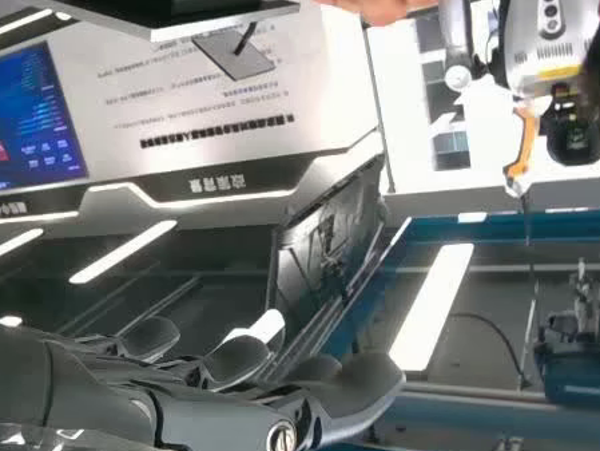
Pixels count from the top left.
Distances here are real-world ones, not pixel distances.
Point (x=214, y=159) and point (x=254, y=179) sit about 0.49 m from each other.
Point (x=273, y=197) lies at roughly 6.18 m from the camera.
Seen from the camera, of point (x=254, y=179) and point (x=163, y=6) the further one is point (x=254, y=179).
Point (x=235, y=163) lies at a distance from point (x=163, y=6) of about 5.31 m.
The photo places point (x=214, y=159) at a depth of 6.22 m.
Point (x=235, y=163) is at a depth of 6.18 m.
